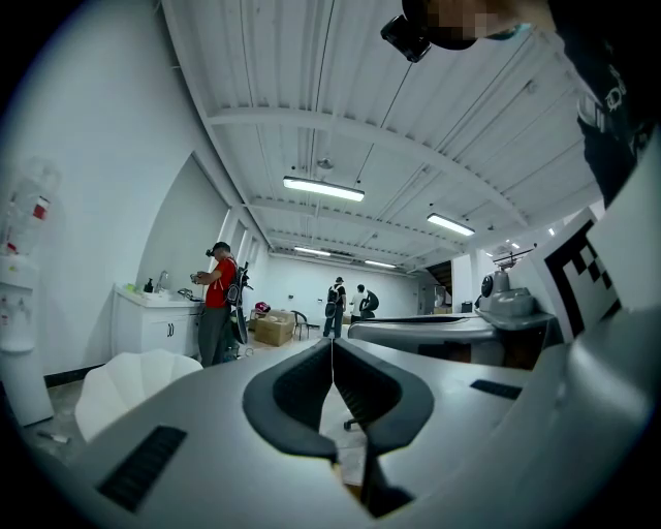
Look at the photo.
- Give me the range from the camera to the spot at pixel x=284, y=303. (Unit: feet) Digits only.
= 13.9
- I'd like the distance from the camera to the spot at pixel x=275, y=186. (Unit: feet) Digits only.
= 8.4
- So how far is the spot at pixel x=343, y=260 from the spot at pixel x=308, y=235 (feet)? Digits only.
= 4.2
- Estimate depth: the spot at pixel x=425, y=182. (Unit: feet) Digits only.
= 6.4
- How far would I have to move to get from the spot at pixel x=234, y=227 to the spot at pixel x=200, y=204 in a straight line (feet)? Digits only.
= 3.5
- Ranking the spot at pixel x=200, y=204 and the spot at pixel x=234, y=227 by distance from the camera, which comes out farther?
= spot at pixel x=234, y=227
